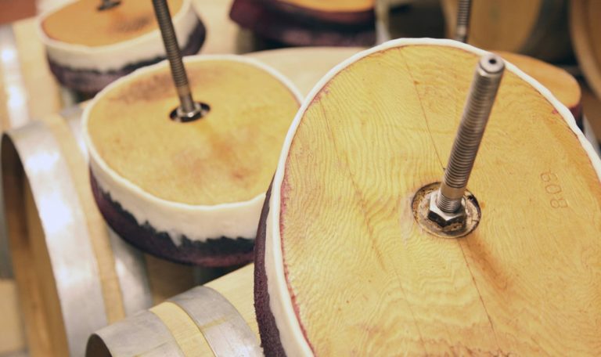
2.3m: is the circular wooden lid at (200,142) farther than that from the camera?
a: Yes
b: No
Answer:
b: No
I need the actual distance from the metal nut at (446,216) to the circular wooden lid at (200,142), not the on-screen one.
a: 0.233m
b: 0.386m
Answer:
b: 0.386m
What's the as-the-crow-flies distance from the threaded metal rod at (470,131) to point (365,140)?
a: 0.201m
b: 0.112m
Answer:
b: 0.112m
